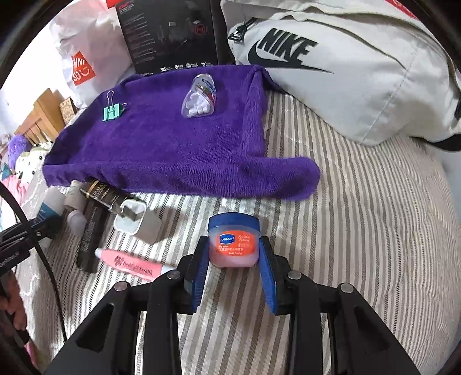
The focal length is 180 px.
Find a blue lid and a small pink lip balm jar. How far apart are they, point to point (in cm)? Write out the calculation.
Blue lid: pixel (228, 218), depth ≈ 11.5 cm
Small pink lip balm jar: pixel (234, 233), depth ≈ 11.0 cm
Difference across the image ≈ 1.0 cm
Depth difference = 11.5 - 11.0 = 0.5 cm
Total distance = √(difference across the image² + depth difference²) = √(1.0² + 0.5²) = 1.1 cm
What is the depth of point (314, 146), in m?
0.17
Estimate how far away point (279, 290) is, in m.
0.07
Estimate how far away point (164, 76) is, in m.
0.23
